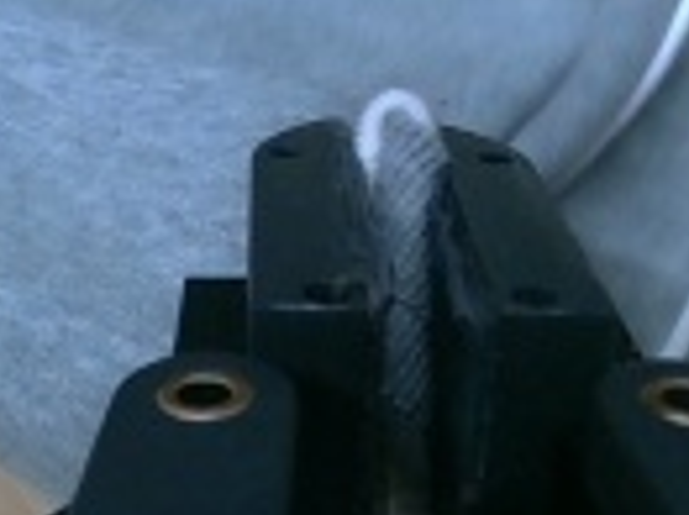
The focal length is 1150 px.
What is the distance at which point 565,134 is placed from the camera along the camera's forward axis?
0.144 m

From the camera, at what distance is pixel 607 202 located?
14.8 cm

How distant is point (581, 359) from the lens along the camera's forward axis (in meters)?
0.073

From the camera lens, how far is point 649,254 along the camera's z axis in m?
0.146
